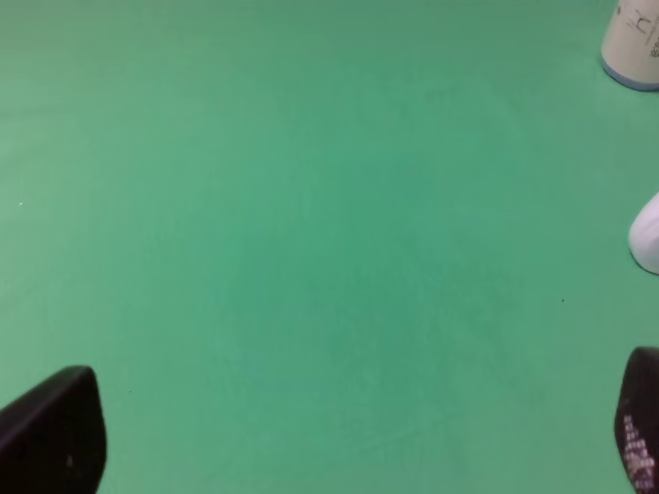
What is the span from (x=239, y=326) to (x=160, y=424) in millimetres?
71

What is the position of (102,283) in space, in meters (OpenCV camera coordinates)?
(-0.144, 0.025, 0.400)

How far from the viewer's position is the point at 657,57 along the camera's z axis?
453 millimetres

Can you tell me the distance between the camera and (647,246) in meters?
0.381

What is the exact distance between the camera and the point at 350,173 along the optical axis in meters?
0.445

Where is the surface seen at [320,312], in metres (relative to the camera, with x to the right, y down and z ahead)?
(-0.005, 0.042, 0.385)

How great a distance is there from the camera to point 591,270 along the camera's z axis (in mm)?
397

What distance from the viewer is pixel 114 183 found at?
1.460ft

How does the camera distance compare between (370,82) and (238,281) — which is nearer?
(238,281)

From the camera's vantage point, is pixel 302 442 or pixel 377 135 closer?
pixel 302 442

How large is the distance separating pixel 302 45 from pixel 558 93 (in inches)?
8.17

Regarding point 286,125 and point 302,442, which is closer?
point 302,442

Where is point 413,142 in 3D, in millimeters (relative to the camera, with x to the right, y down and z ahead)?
(62, -75, 460)

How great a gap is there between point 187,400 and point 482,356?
0.562ft

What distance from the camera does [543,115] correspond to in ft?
1.546

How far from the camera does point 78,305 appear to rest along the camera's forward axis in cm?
39.2

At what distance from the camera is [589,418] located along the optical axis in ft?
1.134

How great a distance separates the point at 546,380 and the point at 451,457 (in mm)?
72

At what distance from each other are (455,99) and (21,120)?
0.332 meters

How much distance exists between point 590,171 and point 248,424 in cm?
28.8

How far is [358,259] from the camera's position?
1.329 feet
